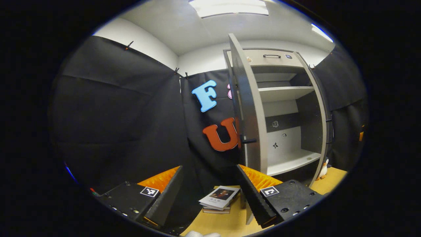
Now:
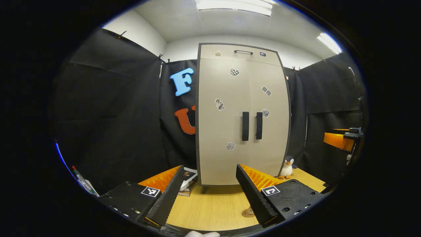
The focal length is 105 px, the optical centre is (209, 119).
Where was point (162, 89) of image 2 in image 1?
[185, 106]
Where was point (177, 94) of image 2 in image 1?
[202, 110]
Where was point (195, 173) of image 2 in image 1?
[234, 190]
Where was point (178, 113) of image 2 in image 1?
[206, 130]
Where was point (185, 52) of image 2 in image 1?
[201, 64]
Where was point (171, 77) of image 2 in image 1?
[193, 92]
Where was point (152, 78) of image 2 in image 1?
[172, 94]
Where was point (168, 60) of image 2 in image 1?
[186, 74]
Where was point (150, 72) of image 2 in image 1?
[169, 87]
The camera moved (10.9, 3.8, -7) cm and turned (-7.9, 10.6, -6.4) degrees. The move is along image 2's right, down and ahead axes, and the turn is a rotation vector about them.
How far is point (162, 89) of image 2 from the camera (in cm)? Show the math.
In image 1: (185, 106)
Lens distortion: too large to triangulate
Depth by eye ≈ 98.8 cm
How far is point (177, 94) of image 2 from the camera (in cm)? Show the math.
In image 1: (202, 110)
Lens distortion: too large to triangulate
Depth by eye ≈ 100.8 cm
